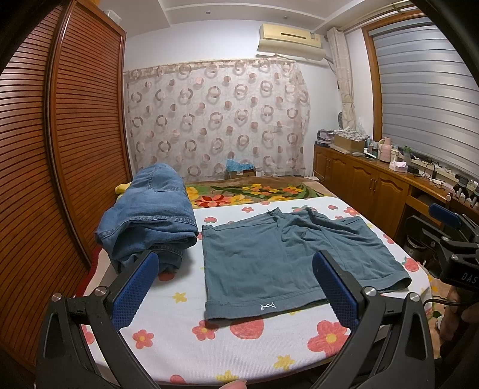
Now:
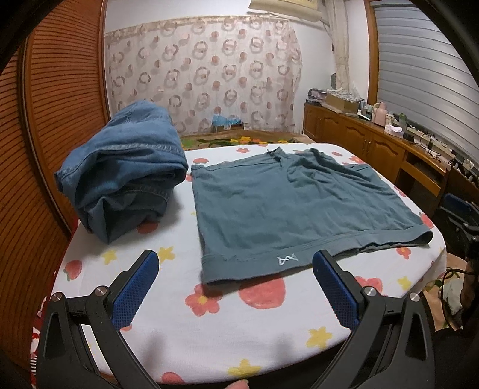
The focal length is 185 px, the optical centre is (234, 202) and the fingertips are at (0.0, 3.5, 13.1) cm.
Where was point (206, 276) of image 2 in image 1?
[207, 315]
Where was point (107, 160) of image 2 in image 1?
[136, 227]
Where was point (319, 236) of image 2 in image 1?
[297, 289]
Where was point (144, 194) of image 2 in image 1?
[164, 252]
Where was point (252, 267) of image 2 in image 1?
[240, 310]
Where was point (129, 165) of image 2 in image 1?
[154, 233]
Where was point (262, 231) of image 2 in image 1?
[252, 284]
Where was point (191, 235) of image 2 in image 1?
[200, 284]
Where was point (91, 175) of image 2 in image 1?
[123, 235]
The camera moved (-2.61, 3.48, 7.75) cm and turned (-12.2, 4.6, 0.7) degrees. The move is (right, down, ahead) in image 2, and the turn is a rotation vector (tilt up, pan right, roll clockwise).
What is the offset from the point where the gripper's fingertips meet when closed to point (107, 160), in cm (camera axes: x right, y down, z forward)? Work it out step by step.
In image 1: (136, 227)
Lens distortion: too large to triangulate
Estimated depth ~ 17.8 cm
Right of the camera ~ -15.1 cm
Down from the camera ~ -5.0 cm
Offset = (right, down, depth) - fingertips = (-15.1, -5.0, 17.8) - (0.0, 3.5, 13.1) = (-15.1, -8.5, 4.7) cm
Between the fingers? no
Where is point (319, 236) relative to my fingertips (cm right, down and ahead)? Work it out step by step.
In image 1: (297, 289)
Lens distortion: large, but it has little effect on this depth
Corrected for the turn = (297, 289) rotated by (12.2, -4.6, -0.7) degrees = (278, 243)
Disparity in x = 278 - 319 = -41 px
Pixels from centre = 278 - 234 = 44 px
Depth = (focal length * move right - pixels from centre * move ahead) / disparity = (185 * (-2.61) - 44 * 7.75) / (-41) = (-482.85 - 341) / (-41) = -823.85 / (-41) = 20.1 cm
Right of the camera ~ 10.2 cm
Down from the camera ~ 4.0 cm
Offset = (right, down, depth) - fingertips = (10.2, 4.0, 20.1) - (0.0, 3.5, 13.1) = (10.2, 0.5, 7.0) cm
Between the fingers? no
